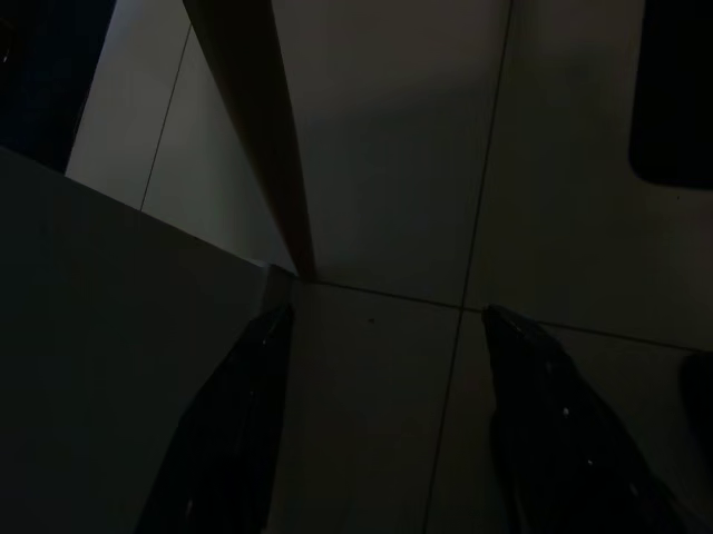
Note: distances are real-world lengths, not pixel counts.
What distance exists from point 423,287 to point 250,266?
0.249 meters

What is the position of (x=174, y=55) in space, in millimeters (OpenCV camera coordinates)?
(-342, -402, 826)

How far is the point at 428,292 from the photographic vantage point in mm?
648

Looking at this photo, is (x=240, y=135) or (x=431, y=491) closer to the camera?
(x=240, y=135)

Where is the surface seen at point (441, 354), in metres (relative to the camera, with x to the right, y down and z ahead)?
(0.119, 0.120, 0.630)

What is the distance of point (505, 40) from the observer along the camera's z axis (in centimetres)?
71.4

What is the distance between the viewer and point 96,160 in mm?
832

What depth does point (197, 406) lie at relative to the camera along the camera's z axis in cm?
7.4

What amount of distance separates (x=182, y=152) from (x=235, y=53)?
60.3cm

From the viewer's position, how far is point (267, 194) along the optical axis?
0.416 meters

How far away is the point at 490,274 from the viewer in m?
0.638

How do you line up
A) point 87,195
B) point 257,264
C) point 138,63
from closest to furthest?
1. point 87,195
2. point 257,264
3. point 138,63

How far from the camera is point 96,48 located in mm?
866

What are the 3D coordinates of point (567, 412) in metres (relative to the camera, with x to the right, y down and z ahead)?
(0.036, 0.024, 0.075)

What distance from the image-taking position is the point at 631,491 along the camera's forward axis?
63 mm

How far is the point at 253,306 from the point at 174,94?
0.479 meters

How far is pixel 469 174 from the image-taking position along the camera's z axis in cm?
67.3

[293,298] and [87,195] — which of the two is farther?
[293,298]

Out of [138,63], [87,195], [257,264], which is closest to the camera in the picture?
[87,195]

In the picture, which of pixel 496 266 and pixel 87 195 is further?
pixel 496 266

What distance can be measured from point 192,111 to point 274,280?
15.51 inches

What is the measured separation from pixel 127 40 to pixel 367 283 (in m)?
0.680
